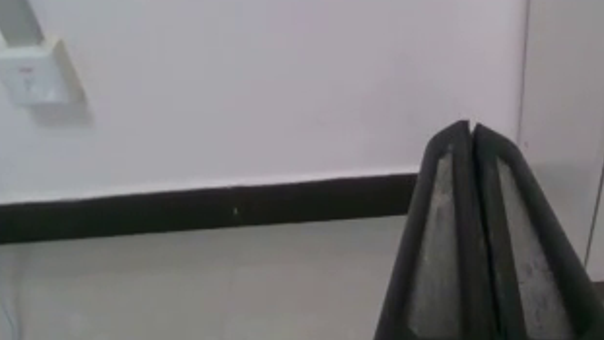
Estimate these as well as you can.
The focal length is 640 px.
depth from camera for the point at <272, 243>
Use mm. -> Approximately 711 mm.
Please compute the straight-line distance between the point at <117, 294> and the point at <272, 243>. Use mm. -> Approximately 164 mm.
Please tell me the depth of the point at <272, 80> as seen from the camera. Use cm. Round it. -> Approximately 63 cm.
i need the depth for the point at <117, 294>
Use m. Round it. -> Approximately 0.70 m.
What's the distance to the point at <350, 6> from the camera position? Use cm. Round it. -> Approximately 58 cm.
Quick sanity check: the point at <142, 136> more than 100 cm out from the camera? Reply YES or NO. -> NO.
